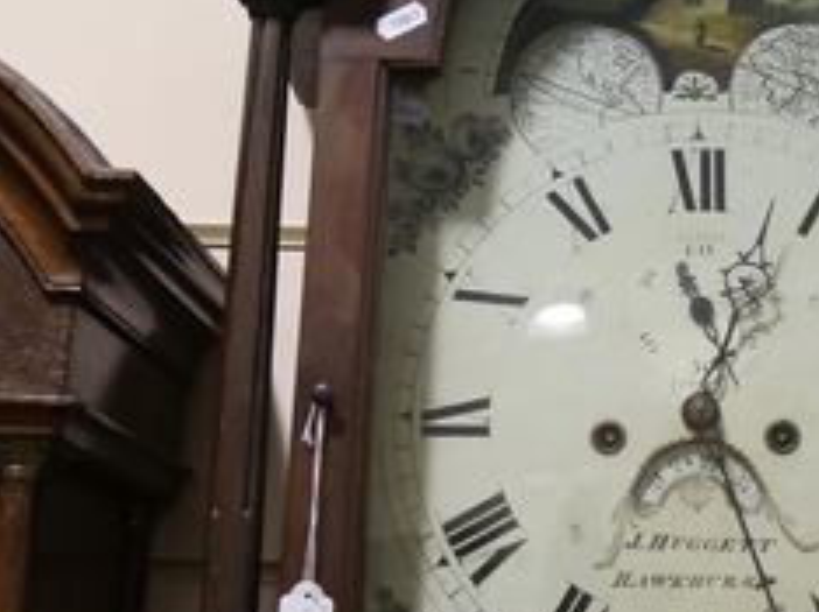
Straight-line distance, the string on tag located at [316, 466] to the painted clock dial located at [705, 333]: 0.21 m.
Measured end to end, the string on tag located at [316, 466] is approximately 0.10 m.
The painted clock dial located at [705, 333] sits 1.59 m from the camera.
